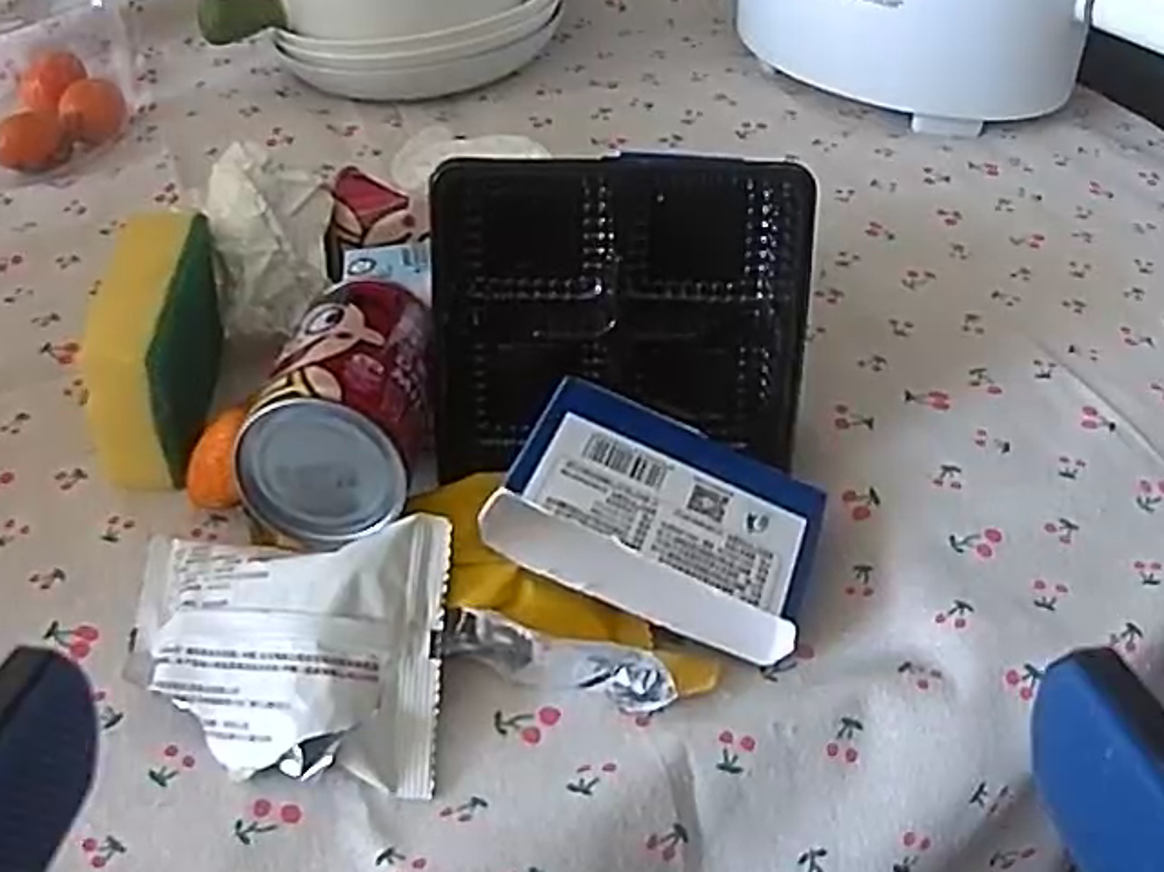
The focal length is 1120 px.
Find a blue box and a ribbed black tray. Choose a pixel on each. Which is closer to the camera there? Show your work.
Blue box: pixel (665, 515), depth ≈ 31.3 cm
Ribbed black tray: pixel (623, 311), depth ≈ 34.7 cm
Compare the depths: 31.3 < 34.7
Closer: blue box
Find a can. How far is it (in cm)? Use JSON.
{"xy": [336, 420], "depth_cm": 30.3}
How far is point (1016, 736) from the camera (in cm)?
28.6
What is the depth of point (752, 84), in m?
0.63
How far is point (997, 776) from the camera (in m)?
0.28
